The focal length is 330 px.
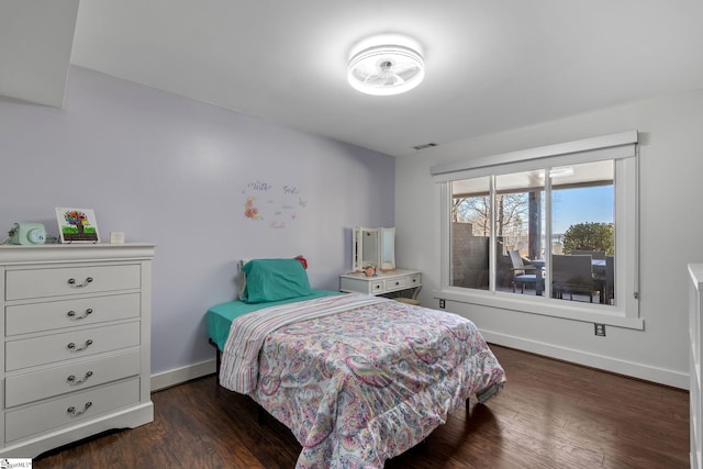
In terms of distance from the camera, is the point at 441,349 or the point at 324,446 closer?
the point at 324,446

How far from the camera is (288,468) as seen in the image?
5.59 feet

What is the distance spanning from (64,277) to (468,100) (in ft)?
10.1

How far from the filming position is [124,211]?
241 centimetres

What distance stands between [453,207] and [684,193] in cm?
206

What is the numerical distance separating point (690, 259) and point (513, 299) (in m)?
1.45

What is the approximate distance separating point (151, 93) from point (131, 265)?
1.37m

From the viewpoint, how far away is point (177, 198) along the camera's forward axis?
266cm

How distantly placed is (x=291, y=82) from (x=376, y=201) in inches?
86.8

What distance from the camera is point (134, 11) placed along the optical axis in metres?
1.69

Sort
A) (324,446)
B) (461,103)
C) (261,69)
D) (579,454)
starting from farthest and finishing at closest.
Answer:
(461,103) > (261,69) > (579,454) > (324,446)

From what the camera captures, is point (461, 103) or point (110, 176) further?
point (461, 103)

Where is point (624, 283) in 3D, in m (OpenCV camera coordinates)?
(2.41, 0.44, 2.90)

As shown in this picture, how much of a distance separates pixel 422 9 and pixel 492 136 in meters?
2.36

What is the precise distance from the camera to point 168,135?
2615 mm

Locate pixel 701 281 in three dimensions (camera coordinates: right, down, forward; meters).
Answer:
(1.04, 0.14, 0.98)

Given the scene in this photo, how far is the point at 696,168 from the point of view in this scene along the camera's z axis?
2580mm

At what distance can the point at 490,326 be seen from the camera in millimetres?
3727

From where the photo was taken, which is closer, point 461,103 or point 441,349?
point 441,349

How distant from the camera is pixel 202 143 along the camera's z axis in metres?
2.80

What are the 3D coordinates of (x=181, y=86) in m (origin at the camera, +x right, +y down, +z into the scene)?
(-1.30, -1.14, 2.52)

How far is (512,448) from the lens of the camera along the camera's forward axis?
187 cm

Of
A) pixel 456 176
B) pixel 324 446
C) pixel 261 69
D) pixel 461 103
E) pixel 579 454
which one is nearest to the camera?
pixel 324 446
